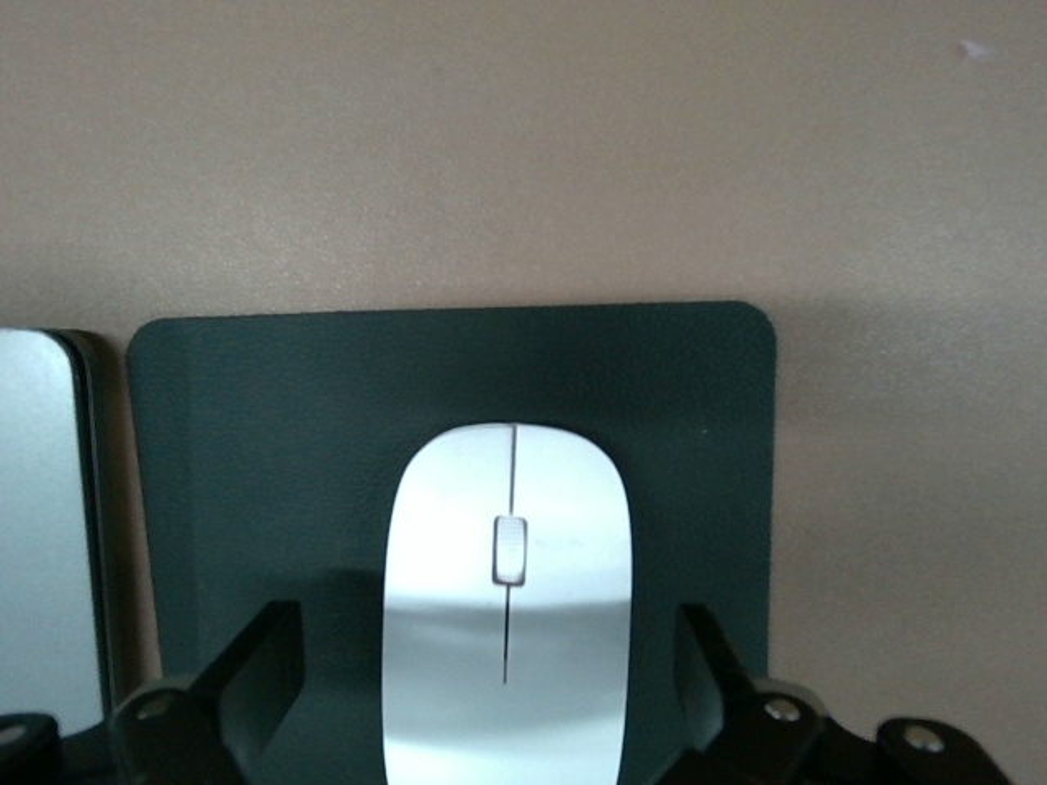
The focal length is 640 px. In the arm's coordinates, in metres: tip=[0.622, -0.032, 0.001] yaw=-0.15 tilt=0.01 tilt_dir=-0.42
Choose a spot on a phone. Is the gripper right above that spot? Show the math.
Phone: pixel (56, 663)
Going straight down, the gripper lands at: (488, 639)
Gap right in the image ≈ -0.106 m
Gap up in the image ≈ 0.001 m
Image right, in the arm's axes = (cos(yaw), sin(yaw)) = (cos(-0.15), sin(-0.15)) = (0.989, -0.149)
Image up, in the arm's axes = (-sin(yaw), cos(yaw)) = (0.149, 0.989)
Move = gap right * image right + gap up * image up = -0.106 * (0.989, -0.149) + 0.001 * (0.149, 0.989) = (-0.105, 0.017) m
Target = tip + move = (0.622, -0.032) + (-0.105, 0.017) = (0.517, -0.015) m
Length of the move = sqrt((-0.105)^2 + 0.017^2) = 0.106 m
Lined up (within 0.02 m)? 0.106 >= 0.02, so no
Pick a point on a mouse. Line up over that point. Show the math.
Mouse: pixel (507, 596)
Going straight down, the gripper lands at: (488, 639)
Gap right in the image ≈ 0.007 m
Gap up in the image ≈ 0.017 m
Image right, in the arm's axes = (cos(yaw), sin(yaw)) = (cos(-0.15), sin(-0.15)) = (0.989, -0.149)
Image up, in the arm's axes = (-sin(yaw), cos(yaw)) = (0.149, 0.989)
Move = gap right * image right + gap up * image up = 0.007 * (0.989, -0.149) + 0.017 * (0.149, 0.989) = (0.009, 0.016) m
Target = tip + move = (0.622, -0.032) + (0.009, 0.016) = (0.631, -0.016) m
Length of the move = sqrt(0.009^2 + 0.016^2) = 0.018 m
Lined up before the move (within 0.02 m)? 0.018 < 0.02, so yes
